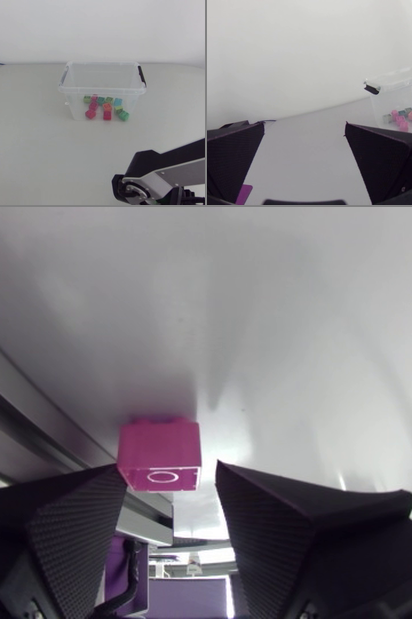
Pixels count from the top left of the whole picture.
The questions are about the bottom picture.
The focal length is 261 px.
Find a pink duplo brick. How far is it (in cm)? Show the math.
Position in the image: (161, 455)
Opposite edges: (118, 455), (201, 455)
Apparent size = 201 - 118 = 83 px
Real size ~ 3.5 cm
Distance = focal length * real size / apparent size = 261 * 3.5 / 83 = 11.0 cm
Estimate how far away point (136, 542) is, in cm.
15.9
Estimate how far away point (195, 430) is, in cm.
10.8
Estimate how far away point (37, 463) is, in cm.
8.3
